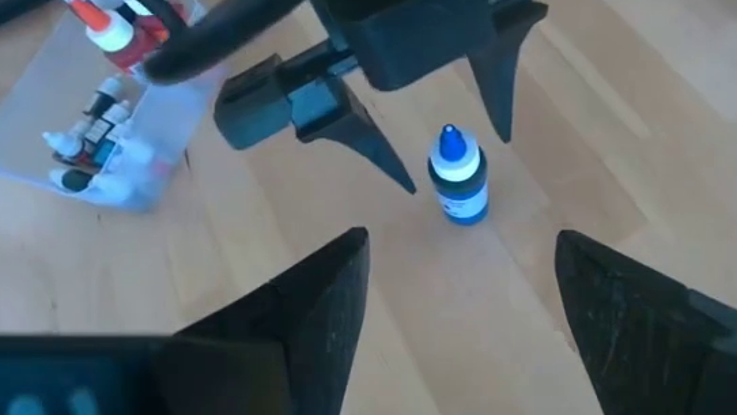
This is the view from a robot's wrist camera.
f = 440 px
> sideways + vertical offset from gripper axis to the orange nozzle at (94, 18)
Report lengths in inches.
9.6 left, 2.2 up
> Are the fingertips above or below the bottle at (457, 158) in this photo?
Below
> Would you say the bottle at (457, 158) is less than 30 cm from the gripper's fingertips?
Yes
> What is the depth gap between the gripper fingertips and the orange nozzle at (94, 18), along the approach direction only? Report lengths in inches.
9.2
